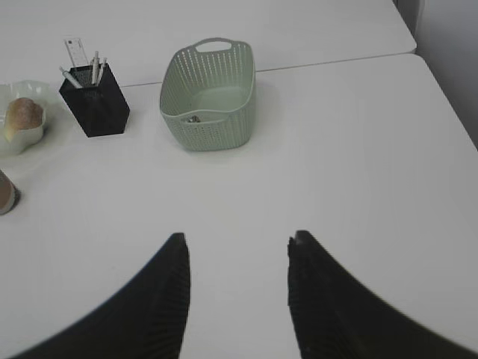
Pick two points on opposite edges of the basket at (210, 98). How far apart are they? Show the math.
Real size ~ 16.3 cm
Opposite edges: (160, 93), (255, 95)
Apparent size = sqrt((255 - 160)**2 + (95 - 93)**2) = 95 px
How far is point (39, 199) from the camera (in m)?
0.611
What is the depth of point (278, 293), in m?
0.447
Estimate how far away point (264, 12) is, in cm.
91.1
